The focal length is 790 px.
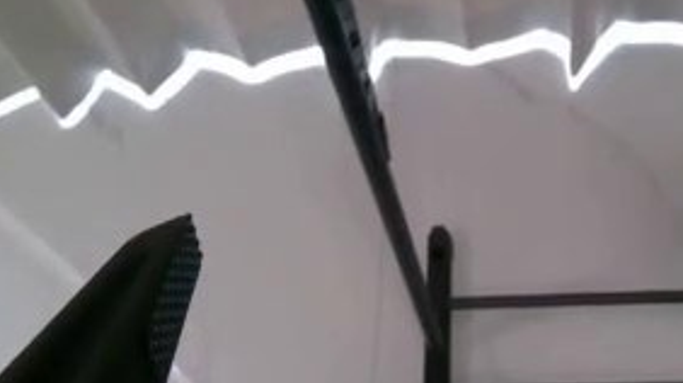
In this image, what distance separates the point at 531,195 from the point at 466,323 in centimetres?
24.2

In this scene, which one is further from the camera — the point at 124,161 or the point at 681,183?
the point at 124,161

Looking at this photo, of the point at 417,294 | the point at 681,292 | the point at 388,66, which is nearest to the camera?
the point at 417,294

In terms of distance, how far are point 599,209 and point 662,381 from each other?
0.29 m

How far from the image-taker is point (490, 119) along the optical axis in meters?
1.32

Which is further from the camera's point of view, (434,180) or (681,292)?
(434,180)

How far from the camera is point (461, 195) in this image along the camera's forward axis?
49.54 inches

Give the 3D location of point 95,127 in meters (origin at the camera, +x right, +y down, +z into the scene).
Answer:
(-0.433, -0.111, 1.488)

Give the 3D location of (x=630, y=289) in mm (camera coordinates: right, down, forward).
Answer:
(423, 142, 1103)

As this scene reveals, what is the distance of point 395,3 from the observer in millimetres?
1379

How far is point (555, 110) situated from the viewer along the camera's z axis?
51.41 inches

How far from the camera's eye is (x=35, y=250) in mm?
1364

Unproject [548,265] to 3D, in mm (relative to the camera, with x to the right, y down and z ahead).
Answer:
(313, 111, 1157)

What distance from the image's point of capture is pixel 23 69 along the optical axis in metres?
1.46

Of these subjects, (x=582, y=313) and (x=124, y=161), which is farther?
(x=124, y=161)

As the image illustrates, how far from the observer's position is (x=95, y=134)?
4.858 ft

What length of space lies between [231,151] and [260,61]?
19.2 cm

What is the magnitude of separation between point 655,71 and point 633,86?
0.05 meters

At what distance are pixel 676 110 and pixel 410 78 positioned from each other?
45.5 cm

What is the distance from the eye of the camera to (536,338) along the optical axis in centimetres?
109.7

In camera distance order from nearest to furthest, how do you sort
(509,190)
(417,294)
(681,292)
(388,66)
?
1. (417,294)
2. (681,292)
3. (509,190)
4. (388,66)

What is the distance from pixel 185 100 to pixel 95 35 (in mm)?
180

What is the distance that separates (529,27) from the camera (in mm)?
1369
